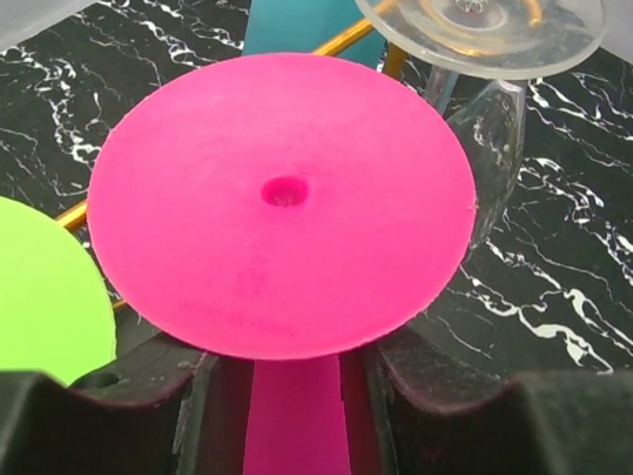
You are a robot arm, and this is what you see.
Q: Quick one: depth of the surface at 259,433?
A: Somewhere near 12.7 centimetres.
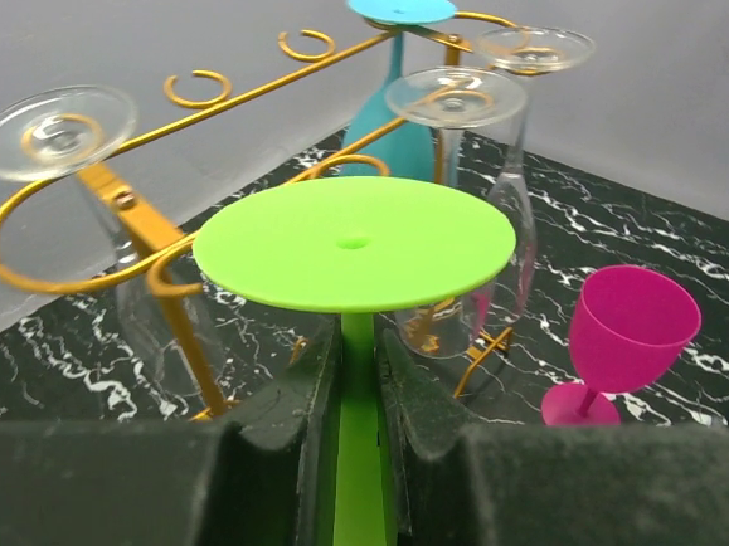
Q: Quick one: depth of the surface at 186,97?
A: Somewhere near 68.4 centimetres.
